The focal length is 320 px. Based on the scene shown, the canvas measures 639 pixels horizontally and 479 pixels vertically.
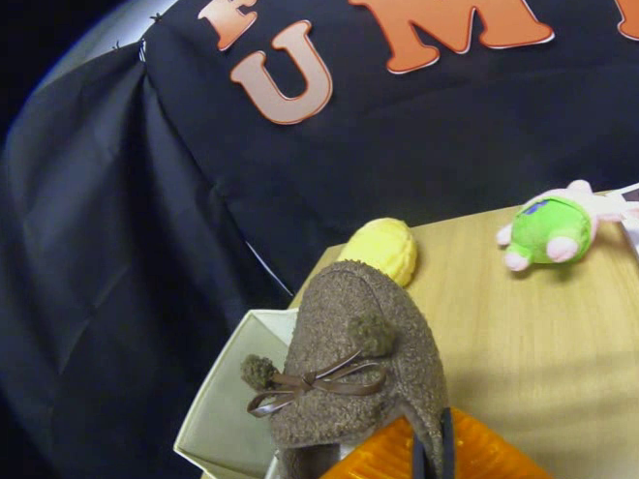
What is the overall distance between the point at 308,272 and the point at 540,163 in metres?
0.817

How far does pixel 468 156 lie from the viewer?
0.639m

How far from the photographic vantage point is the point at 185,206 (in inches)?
38.62

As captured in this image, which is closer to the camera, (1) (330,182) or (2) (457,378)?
(2) (457,378)

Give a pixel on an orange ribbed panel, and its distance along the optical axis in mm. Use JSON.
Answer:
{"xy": [484, 464], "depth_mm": 68}

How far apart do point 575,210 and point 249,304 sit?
96.8 centimetres

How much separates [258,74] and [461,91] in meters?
0.546

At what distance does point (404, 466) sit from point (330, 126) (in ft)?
2.626

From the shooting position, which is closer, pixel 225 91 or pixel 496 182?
pixel 496 182

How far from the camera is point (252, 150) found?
920 mm

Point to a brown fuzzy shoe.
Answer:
[358, 363]

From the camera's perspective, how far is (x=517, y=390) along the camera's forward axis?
27.0cm

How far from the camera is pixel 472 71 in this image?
20.52 inches

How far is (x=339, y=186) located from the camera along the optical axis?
0.855m

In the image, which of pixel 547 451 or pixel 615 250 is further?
pixel 615 250

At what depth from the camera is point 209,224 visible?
1.005m

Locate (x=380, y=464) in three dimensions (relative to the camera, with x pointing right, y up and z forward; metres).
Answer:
(0.013, -0.087, 0.082)

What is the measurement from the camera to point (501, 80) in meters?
0.502

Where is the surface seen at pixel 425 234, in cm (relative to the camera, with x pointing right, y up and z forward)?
(23.1, 1.4, 67.2)
